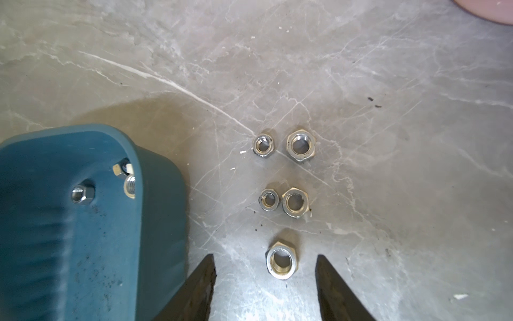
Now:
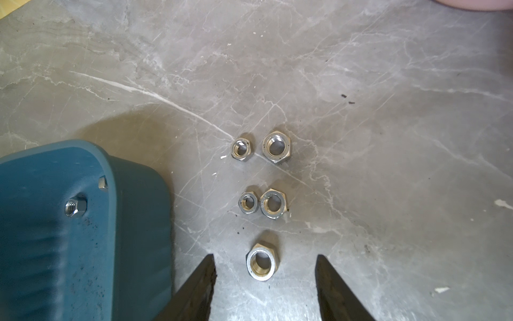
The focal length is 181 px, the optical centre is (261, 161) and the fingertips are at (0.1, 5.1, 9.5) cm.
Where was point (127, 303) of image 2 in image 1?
[148, 296]
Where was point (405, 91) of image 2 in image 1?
[432, 99]
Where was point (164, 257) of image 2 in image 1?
[179, 250]
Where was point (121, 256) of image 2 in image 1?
[145, 248]
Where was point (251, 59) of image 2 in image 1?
[275, 54]
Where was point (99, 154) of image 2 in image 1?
[124, 140]
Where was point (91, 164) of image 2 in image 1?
[106, 150]
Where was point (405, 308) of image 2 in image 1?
[424, 312]
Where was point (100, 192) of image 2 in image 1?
[111, 180]
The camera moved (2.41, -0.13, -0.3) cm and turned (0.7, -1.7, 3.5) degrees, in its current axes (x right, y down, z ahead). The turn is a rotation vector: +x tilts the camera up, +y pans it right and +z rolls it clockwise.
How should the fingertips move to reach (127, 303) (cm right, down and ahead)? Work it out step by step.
Match in image 1: (148, 296)
Lens distortion: small
Corrected for the turn = (148, 296) rotated by (-0.7, 1.7, -3.5) degrees = (163, 304)
Shift in x = 163 - 127 = 36 px
Pixels from centre = 163 - 261 = -98 px
Depth = (focal length * move right - pixels from centre * move ahead) / shift = (181 * 2.41 - (-98) * (-0.3)) / 36 = (436.21 - 29.4) / 36 = 406.81 / 36 = 11.3 cm
Right of the camera: about -8.5 cm
Down from the camera: about 8.3 cm
From the fingertips = (right, down, depth) - fingertips = (-8.5, 8.3, 11.3) - (0.1, 5.1, 9.5) = (-8.6, 3.2, 1.8) cm
If I closed now, would that point be between the fingertips? no
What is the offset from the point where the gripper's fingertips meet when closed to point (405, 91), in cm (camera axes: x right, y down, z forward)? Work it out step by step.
Match in image 1: (432, 99)
Lens distortion: small
Corrected for the turn = (432, 99) rotated by (-0.7, 1.7, -3.5) degrees = (437, 89)
Shift in x = 437 - 405 = 32 px
Pixels from centre = 437 - 261 = 176 px
Depth = (focal length * move right - pixels from centre * move ahead) / shift = (181 * 2.41 - 176 * (-0.3)) / 32 = (436.21 - (-52.8)) / 32 = 489.01 / 32 = 15.3 cm
Right of the camera: about 12.2 cm
Down from the camera: about -5.5 cm
From the fingertips = (right, down, depth) - fingertips = (12.2, -5.5, 15.3) - (0.1, 5.1, 9.5) = (12.1, -10.6, 5.8) cm
If I closed now, would that point be between the fingertips? no
